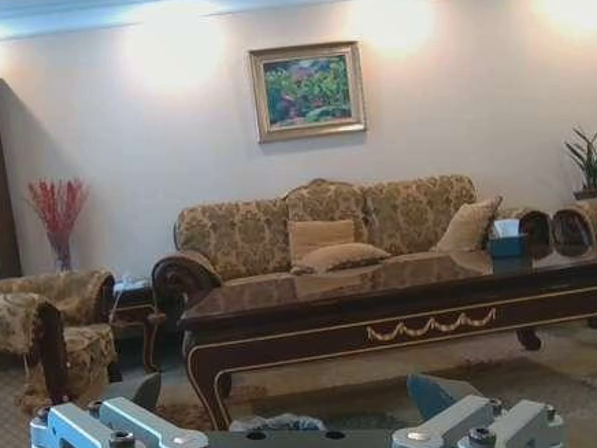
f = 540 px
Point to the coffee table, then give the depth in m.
(x=419, y=302), 1.86 metres
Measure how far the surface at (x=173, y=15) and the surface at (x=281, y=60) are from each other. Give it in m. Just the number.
0.84
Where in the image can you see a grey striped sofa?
Not found
